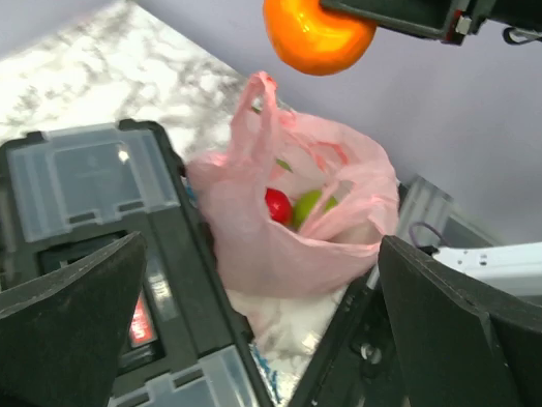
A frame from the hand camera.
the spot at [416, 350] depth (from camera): 109 millimetres.
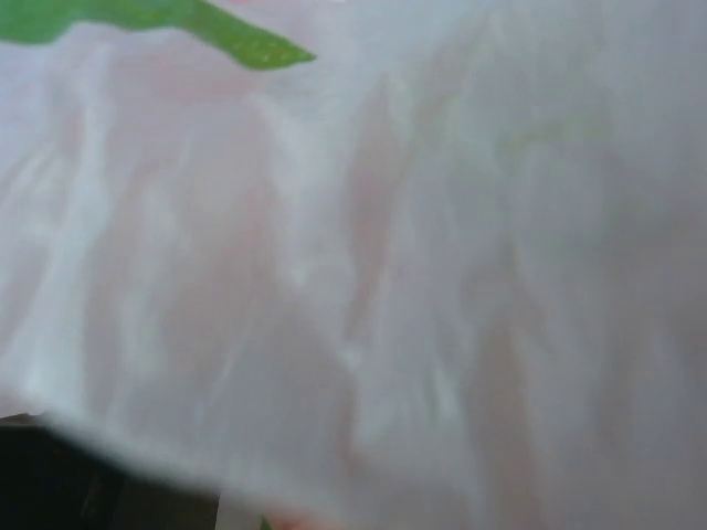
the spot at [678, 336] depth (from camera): 165 millimetres.
